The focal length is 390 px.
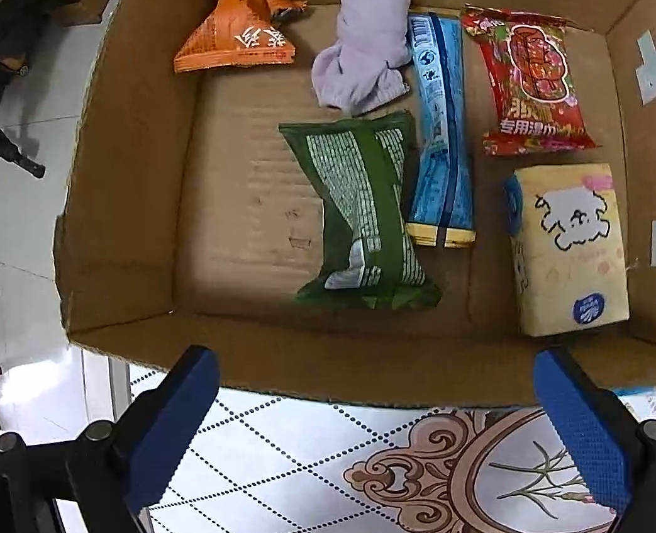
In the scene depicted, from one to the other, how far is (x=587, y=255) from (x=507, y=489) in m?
0.188

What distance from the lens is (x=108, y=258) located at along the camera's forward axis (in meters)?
0.188

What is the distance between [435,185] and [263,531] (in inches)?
11.71

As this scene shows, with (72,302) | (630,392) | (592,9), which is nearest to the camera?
(630,392)

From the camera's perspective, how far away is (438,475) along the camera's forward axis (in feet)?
0.792

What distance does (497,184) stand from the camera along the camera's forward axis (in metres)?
0.224

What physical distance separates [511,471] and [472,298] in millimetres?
140

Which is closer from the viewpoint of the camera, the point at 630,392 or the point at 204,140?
the point at 630,392

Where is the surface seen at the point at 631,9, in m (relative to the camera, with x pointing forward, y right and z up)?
(0.163, 0.211, 0.182)

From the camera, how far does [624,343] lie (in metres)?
0.179

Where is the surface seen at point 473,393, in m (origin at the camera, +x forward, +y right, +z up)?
(0.134, 0.054, -0.049)

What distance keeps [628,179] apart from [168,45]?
1.068 feet

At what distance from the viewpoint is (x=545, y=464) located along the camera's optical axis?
228 mm

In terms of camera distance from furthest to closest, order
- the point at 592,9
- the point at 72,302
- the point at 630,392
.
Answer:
the point at 592,9
the point at 72,302
the point at 630,392

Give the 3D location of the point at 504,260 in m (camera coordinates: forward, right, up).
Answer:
(0.224, 0.110, 0.003)

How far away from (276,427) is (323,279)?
13.0 centimetres

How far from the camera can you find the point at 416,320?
23.2 centimetres

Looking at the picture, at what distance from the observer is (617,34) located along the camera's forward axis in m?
0.189

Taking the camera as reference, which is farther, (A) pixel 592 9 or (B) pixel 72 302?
(A) pixel 592 9

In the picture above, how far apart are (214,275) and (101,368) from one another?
0.488ft

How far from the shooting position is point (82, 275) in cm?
16.7

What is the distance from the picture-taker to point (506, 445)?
9.18 inches

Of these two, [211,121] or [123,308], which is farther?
[211,121]
